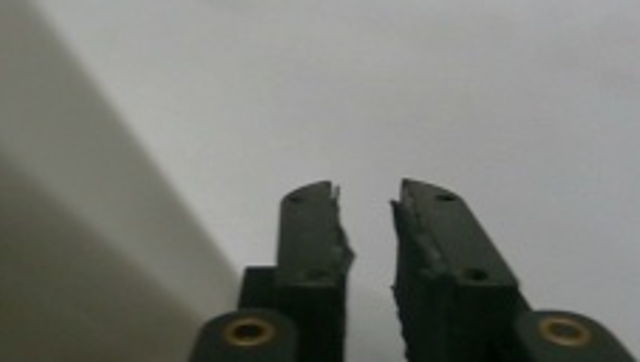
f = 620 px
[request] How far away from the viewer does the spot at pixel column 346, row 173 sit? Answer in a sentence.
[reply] From the lens, the spot at pixel column 346, row 173 is about 151 mm away.
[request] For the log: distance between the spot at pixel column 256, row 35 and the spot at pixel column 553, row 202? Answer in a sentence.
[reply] The direct distance between the spot at pixel column 256, row 35 and the spot at pixel column 553, row 202 works out to 92 mm.
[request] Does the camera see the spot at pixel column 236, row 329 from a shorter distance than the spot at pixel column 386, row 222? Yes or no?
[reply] yes
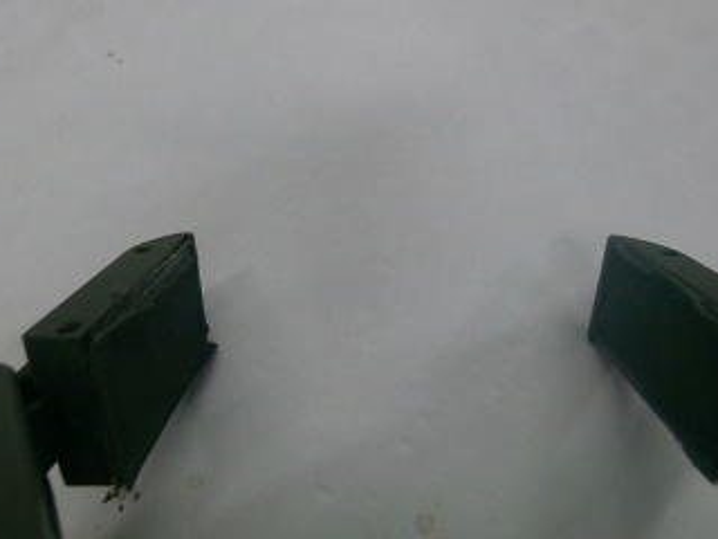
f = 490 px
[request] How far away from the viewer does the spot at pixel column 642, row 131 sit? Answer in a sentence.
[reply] From the lens, the spot at pixel column 642, row 131 is about 128 mm away.
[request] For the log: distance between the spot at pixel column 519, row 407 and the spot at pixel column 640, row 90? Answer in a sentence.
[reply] The direct distance between the spot at pixel column 519, row 407 and the spot at pixel column 640, row 90 works out to 97 mm.
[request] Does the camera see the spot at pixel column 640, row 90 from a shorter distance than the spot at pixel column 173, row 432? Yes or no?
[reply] no
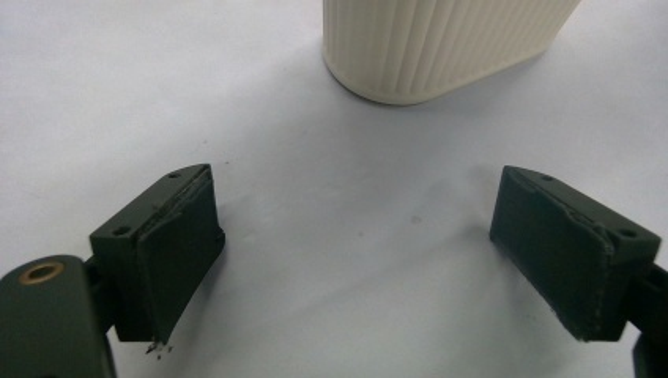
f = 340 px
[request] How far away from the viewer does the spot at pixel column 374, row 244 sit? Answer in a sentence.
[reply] From the lens, the spot at pixel column 374, row 244 is about 103 mm away.
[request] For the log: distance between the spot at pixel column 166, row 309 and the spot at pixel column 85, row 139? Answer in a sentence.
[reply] The direct distance between the spot at pixel column 166, row 309 and the spot at pixel column 85, row 139 works out to 85 mm.
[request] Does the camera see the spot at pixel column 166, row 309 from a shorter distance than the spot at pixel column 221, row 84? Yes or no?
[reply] yes
